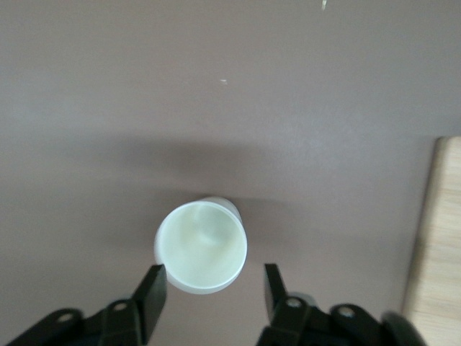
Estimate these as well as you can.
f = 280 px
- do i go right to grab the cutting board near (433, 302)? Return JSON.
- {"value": true}
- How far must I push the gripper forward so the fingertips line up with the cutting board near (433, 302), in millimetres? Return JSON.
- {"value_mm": 103}
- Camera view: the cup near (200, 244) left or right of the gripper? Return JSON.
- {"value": "left"}
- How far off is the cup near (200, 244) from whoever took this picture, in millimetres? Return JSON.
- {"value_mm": 280}
